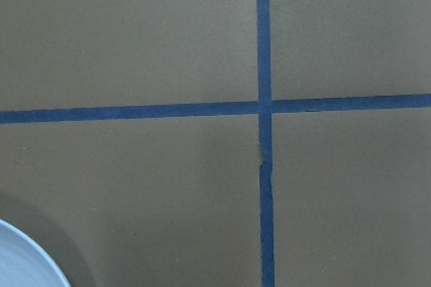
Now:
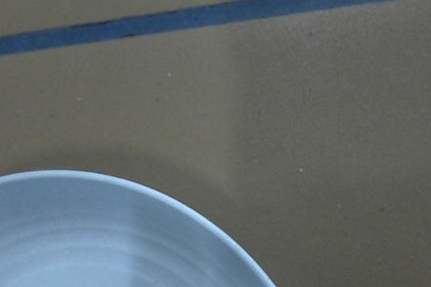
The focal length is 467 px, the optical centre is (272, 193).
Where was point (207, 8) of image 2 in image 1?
[48, 111]
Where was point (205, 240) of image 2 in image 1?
[30, 247]
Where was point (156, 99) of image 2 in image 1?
[15, 162]
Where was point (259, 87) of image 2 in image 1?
[74, 160]
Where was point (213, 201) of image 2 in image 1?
[44, 224]
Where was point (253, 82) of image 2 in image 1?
[71, 157]
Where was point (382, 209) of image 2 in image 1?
[135, 234]
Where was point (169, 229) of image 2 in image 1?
[12, 239]
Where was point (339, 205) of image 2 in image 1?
[113, 230]
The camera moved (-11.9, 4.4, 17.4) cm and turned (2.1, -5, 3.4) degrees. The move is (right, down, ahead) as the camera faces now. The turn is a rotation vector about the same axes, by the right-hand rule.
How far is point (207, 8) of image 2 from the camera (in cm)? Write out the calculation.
In image 1: (48, 111)
Lens distortion: small
Corrected for the turn = (48, 111) rotated by (-2.1, 5, -3.4) degrees = (93, 143)
Disparity in y = 143 - 8 = 135 px
Pixels from centre = 143 - 193 = -50 px
Depth = (focal length · move down - pixels from centre · move ahead) / disparity = (467 · 4.4 - (-50) · 17.4) / 135 = (2054.8 - (-870)) / 135 = 2924.8 / 135 = 21.7 cm
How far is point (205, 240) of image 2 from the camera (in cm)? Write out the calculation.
In image 1: (30, 247)
Lens distortion: small
Corrected for the turn = (30, 247) rotated by (-2.1, 5, -3.4) degrees = (82, 275)
Disparity in x = 82 - 205 = -123 px
Pixels from centre = 82 - 272 = -190 px
Depth = (focal length · move right - pixels from centre · move ahead) / disparity = (467 · (-11.9) - (-190) · 17.4) / (-123) = (-5557.3 - (-3306)) / (-123) = -2251.3 / (-123) = 18.3 cm
